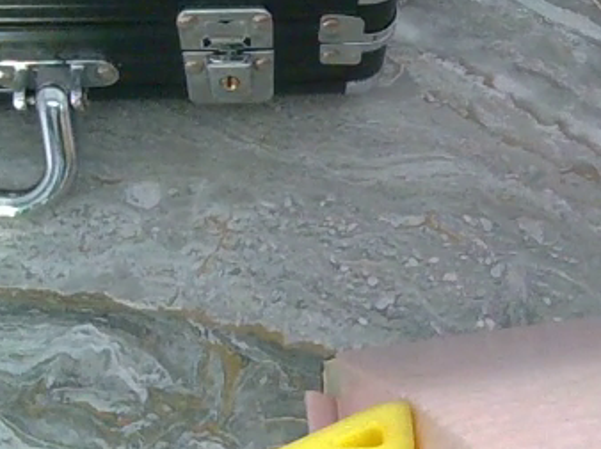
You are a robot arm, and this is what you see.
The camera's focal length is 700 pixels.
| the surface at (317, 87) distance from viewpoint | 24 centimeters |
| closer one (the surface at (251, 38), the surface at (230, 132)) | the surface at (251, 38) |
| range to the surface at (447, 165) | 24 centimeters |
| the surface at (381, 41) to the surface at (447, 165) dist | 5 centimeters |
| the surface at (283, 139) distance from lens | 24 centimeters |
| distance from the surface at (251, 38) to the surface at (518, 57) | 11 centimeters |
